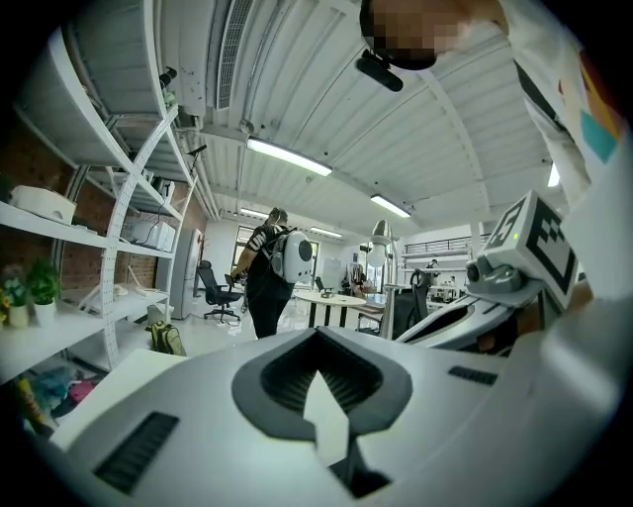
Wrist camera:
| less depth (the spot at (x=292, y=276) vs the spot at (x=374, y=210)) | The spot at (x=292, y=276) |
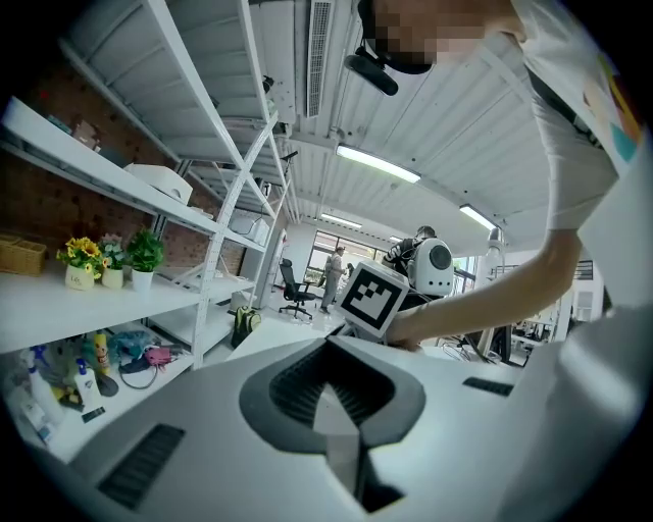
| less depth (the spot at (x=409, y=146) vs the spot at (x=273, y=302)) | The spot at (x=409, y=146) |
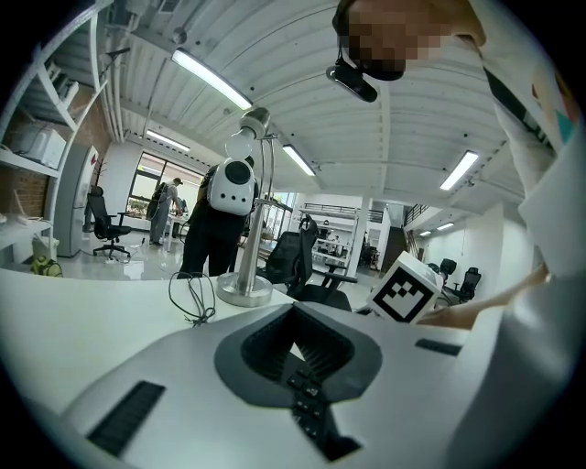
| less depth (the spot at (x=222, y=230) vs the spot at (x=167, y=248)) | The spot at (x=222, y=230) |
